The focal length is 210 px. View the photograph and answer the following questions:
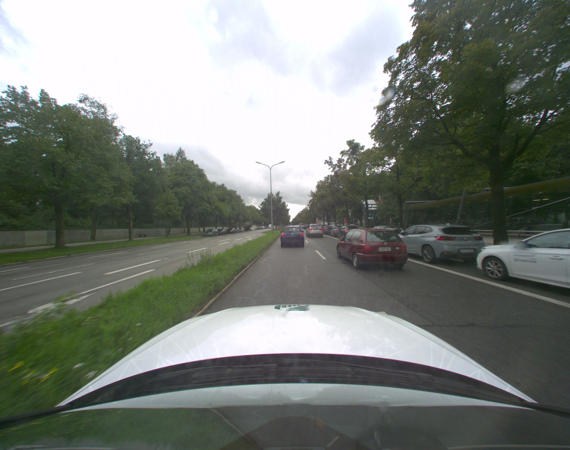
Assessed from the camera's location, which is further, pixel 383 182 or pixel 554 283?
pixel 383 182

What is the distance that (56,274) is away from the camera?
7854 millimetres

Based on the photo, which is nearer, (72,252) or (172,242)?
(72,252)

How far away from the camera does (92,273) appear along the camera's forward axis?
25.8 feet

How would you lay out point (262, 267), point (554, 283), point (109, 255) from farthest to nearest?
point (109, 255)
point (262, 267)
point (554, 283)

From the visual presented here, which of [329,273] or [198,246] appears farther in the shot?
[198,246]

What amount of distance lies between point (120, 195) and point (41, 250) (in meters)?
6.76

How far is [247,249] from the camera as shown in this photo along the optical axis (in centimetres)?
988

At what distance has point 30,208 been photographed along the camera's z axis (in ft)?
138

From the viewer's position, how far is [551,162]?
24.6m

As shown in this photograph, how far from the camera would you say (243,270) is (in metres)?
6.90

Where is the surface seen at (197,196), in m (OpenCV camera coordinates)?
(-16.70, -4.91, 38.73)

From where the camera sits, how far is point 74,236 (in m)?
29.5

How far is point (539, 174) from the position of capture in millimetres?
20537

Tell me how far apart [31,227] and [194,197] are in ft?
63.9

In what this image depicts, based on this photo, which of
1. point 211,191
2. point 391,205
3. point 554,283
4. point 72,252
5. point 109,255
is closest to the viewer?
point 554,283

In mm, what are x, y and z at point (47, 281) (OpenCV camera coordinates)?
(-7467, 1774, 6592)

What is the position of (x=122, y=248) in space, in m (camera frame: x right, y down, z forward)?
(-15.39, 2.28, 19.69)

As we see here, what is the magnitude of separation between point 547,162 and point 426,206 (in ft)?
48.9

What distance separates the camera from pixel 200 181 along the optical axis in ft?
129

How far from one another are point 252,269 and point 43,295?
16.9ft

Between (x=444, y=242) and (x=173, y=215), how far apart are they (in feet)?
113

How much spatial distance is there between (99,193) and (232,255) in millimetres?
15898
